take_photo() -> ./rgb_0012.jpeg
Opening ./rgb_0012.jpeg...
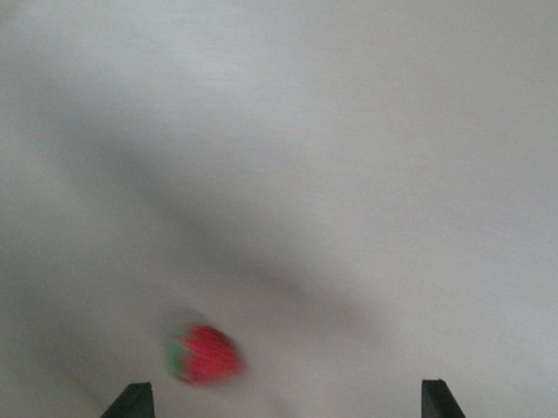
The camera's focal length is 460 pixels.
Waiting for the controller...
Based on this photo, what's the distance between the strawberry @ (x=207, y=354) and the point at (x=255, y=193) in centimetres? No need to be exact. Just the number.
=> 9
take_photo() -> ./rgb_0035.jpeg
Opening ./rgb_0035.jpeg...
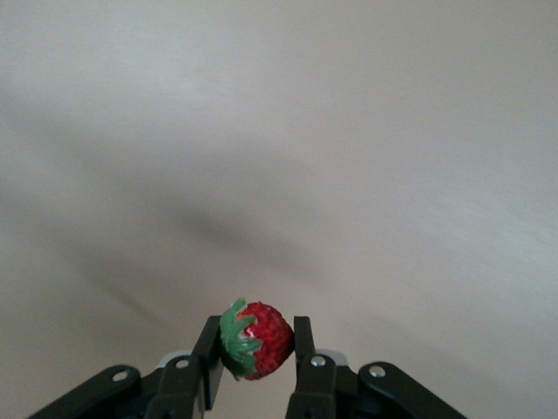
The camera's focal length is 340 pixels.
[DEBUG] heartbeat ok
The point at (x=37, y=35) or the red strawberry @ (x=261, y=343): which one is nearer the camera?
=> red strawberry @ (x=261, y=343)
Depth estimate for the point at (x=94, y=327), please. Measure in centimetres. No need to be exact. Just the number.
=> 34
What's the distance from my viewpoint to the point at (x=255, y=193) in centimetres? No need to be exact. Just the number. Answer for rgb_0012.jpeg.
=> 24
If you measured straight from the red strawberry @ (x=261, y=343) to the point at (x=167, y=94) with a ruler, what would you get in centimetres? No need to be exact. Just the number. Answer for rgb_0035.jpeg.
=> 26
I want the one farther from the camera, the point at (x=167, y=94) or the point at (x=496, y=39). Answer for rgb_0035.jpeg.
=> point at (x=167, y=94)
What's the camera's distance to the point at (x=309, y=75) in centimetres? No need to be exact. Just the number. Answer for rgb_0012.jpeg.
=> 24
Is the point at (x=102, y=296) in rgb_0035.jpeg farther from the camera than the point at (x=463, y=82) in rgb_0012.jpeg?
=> Yep
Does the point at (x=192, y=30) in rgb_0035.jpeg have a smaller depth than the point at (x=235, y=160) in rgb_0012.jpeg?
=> Nope
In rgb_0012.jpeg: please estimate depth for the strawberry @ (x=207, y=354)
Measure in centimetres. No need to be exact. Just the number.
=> 24
